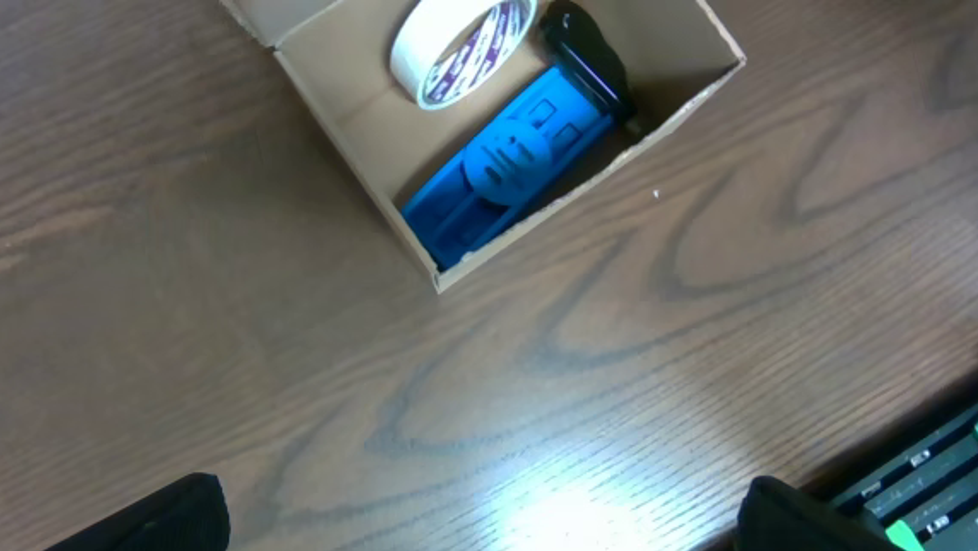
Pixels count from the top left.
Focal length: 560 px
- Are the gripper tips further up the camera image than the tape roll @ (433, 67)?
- No.
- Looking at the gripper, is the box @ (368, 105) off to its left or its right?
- Left.
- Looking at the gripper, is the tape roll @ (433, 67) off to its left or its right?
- Left.
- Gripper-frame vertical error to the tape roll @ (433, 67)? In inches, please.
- Up by 2.3 in.
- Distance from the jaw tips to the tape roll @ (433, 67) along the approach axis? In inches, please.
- ~9.7 in.
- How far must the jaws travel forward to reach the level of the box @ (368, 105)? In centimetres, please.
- ~31.4 cm.
